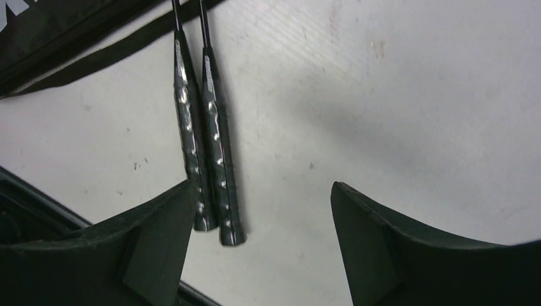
40 cm — is the point at [315, 28] closer than that to the camera?
yes
Which sits closer to the camera, the point at [124, 288] or the point at [300, 213], in this frame? Reply in plain English.
It looks like the point at [124, 288] is nearer.
Which one's nearer, the point at [353, 242] or the point at [14, 236]? Reply in plain English.
The point at [353, 242], it seems.
Give the depth of the point at [413, 198] relative to the camera. No need to be exact. Reply in plain English.
The camera is 28 cm from the point at [413, 198].
